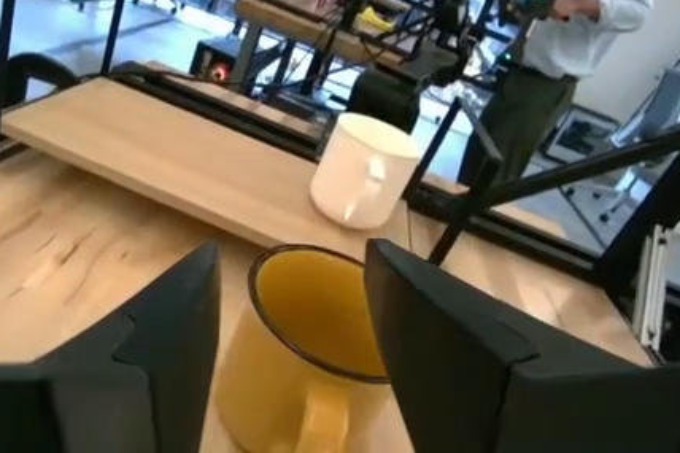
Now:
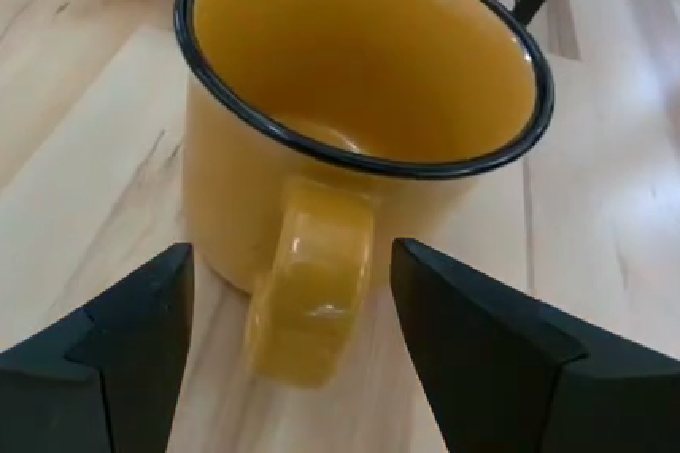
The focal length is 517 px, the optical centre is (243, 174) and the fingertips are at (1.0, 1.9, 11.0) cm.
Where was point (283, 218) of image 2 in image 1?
[305, 407]
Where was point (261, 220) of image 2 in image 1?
[281, 409]
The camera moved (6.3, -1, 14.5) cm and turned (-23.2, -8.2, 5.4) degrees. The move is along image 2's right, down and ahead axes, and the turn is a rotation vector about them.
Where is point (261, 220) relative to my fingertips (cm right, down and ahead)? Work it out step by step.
Match in image 1: (281, 409)
Lens distortion: small
Without the rotation = (281, 409) rotated by (23.2, 8.2, -5.4) degrees = (362, 180)
Shift in x = 362 - 261 = 101 px
Pixels from centre = 362 - 243 = 119 px
Depth = (focal length * move right - pixels from centre * move ahead) / shift = (517 * 6.3 - 119 * 14.5) / 101 = (3257.1 - 1725.5) / 101 = 1531.6 / 101 = 15.2 cm
Right of the camera = (x - centre x) * depth / focal length = (261 - 243) * 15.2 / 517 = 0.5 cm
Down from the camera = (y - centre y) * depth / focal length = (220 - 174) * 15.2 / 517 = 1.4 cm
From the fingertips = (right, down, depth) - fingertips = (0.5, 1.4, 15.2) - (1.0, 1.9, 11.0) = (-0.5, -0.5, 4.2) cm
Between the fingers? no
